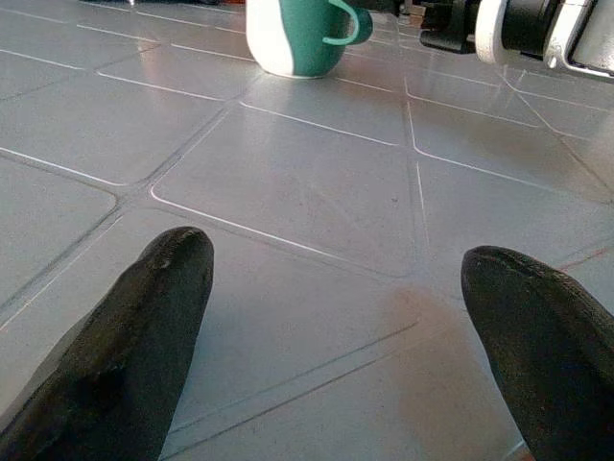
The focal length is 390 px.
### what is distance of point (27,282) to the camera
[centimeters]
Approx. 10.8 cm

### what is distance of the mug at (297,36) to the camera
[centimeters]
Approx. 26.5 cm

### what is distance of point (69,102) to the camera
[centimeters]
Approx. 21.6 cm

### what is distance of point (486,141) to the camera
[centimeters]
Approx. 24.0 cm

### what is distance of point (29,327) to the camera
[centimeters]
Approx. 9.7 cm

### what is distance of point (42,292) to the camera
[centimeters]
Approx. 10.6 cm

